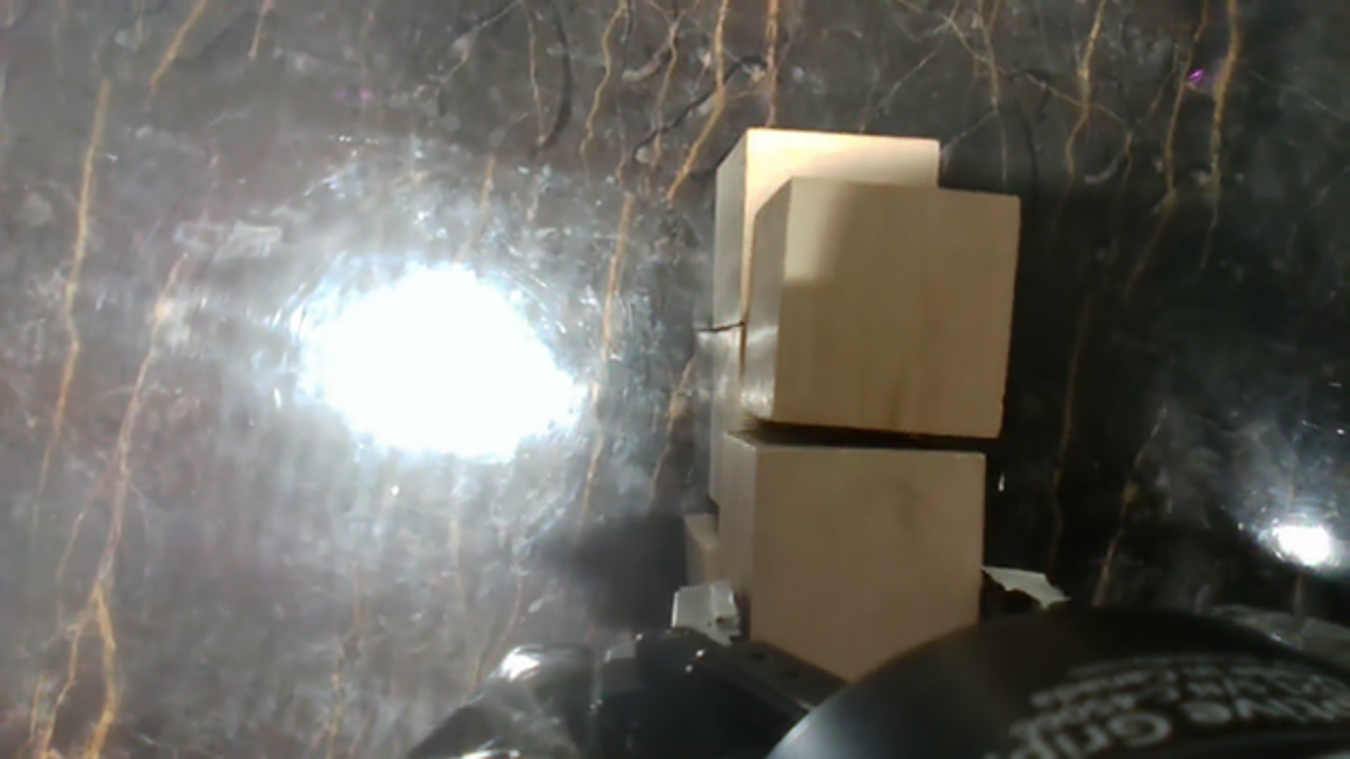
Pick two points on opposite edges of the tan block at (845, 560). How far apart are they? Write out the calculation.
Actual size ≈ 5.6 cm
Endpoints: (722, 552), (979, 570)
Size in the image = √((979 − 722)² + (570 − 552)²) = 258 px
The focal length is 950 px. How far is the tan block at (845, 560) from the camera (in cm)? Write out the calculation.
Distance = focal length × actual size / size in the image = 950 × 5.6 / 258 = 20.6 cm
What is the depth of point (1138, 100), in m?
0.304
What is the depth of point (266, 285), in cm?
27.1
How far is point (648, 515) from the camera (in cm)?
28.6
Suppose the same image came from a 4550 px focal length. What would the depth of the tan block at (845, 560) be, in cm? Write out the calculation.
Distance = focal length × actual size / size in the image = 4550 × 5.6 / 258 = 98.8 cm
